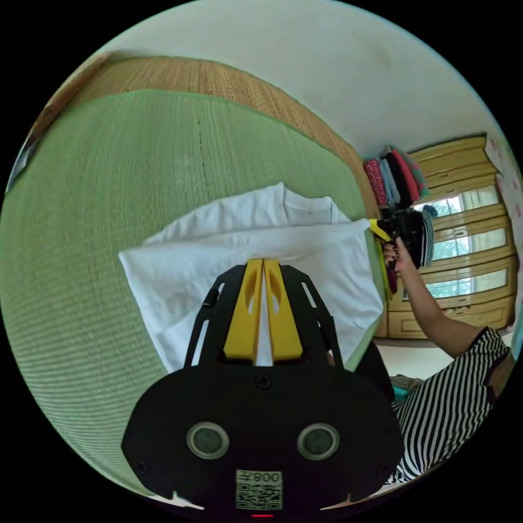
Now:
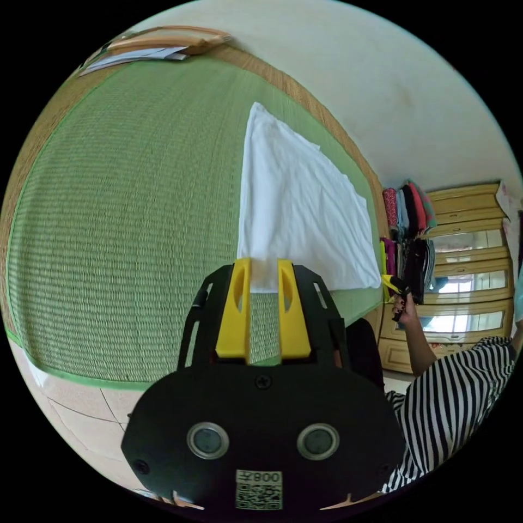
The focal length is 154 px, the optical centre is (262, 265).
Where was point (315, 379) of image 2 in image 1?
on the gripper
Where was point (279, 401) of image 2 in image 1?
on the gripper
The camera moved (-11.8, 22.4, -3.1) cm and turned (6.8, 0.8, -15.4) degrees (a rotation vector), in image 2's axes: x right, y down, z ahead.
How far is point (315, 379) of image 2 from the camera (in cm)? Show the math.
Same point in image 1: it moves with the camera, so can't triangulate
Estimated depth ~ 4.6 cm
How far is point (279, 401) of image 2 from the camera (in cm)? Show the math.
Same point in image 1: it moves with the camera, so can't triangulate
Estimated depth ~ 4.0 cm
